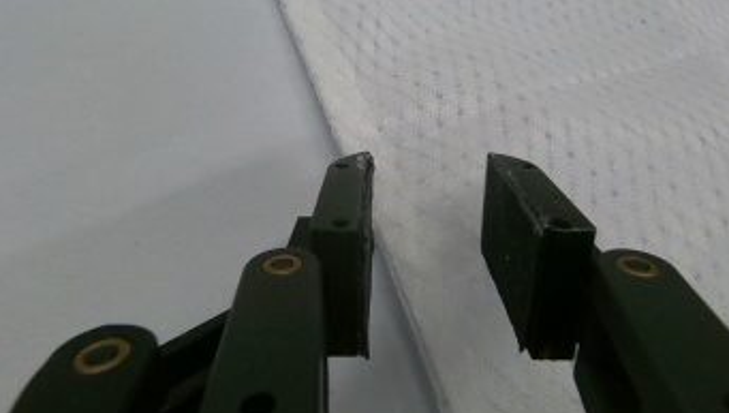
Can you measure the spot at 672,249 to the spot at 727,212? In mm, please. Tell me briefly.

The spot at 672,249 and the spot at 727,212 are 29 mm apart.

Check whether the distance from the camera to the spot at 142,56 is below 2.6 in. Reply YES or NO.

NO

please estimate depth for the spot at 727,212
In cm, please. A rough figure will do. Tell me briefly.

The distance from the camera to the spot at 727,212 is 16 cm.

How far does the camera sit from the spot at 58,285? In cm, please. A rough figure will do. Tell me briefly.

Looking through the camera, the spot at 58,285 is about 12 cm away.

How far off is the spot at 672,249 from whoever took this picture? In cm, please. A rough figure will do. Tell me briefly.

The distance from the camera to the spot at 672,249 is 16 cm.

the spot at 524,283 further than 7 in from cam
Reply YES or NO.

NO

